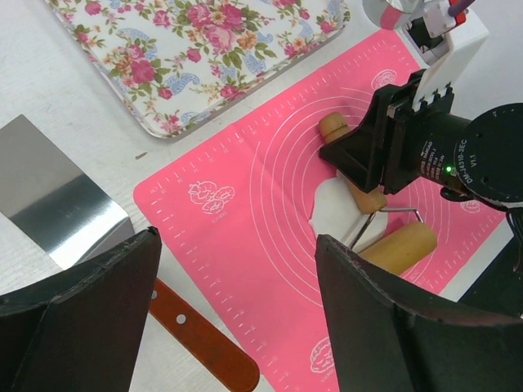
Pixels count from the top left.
how far is the wooden roller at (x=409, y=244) from the camera along each axis (x right, y down, z forward)? give three numbers in millimeters. Answer: 172, 47, 375
